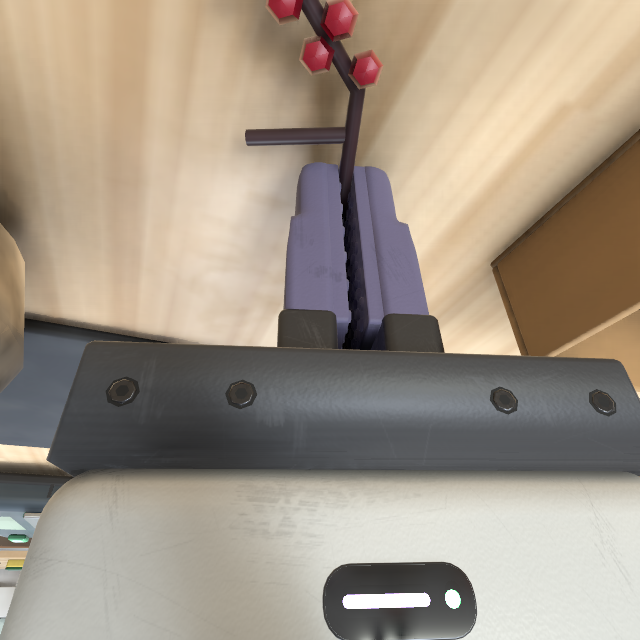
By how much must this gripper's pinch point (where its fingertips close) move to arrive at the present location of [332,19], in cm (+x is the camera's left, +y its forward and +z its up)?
(0.2, -4.7, 2.7)

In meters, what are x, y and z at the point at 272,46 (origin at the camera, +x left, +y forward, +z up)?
(0.012, 0.102, 0.068)

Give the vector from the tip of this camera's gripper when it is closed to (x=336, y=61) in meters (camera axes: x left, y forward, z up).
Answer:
(0.001, -0.037, 0.025)

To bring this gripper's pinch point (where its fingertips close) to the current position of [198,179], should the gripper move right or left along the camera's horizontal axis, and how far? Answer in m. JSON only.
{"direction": "left", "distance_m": 0.045}

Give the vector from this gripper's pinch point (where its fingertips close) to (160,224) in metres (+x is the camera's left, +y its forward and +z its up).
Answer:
(0.063, 0.022, 0.003)

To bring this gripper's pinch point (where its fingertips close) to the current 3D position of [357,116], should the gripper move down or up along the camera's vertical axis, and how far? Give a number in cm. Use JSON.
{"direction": "up", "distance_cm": 1.7}

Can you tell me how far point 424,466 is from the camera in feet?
0.202

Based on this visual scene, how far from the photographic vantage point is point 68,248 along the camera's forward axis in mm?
158

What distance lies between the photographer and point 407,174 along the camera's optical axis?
5.28 inches

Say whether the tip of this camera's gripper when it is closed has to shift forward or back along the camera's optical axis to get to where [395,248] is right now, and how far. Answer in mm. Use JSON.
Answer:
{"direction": "back", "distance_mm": 33}

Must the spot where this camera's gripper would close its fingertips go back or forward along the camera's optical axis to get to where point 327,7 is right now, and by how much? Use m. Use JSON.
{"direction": "back", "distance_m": 0.047}

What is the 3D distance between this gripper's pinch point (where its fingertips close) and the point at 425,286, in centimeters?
7.3

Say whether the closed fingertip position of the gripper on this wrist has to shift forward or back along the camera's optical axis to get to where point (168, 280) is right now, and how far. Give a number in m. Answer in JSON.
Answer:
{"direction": "forward", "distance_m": 0.048}

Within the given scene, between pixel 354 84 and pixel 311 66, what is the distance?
12 millimetres

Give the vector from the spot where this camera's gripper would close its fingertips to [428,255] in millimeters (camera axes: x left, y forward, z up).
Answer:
(-39, 39, -6)

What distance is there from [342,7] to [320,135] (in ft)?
0.092

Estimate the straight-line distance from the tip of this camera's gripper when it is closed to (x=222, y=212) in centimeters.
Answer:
4.4

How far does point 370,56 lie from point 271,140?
31 mm

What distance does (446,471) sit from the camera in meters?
0.063

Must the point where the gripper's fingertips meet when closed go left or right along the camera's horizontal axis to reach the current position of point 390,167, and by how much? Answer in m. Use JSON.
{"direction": "right", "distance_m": 0.018}
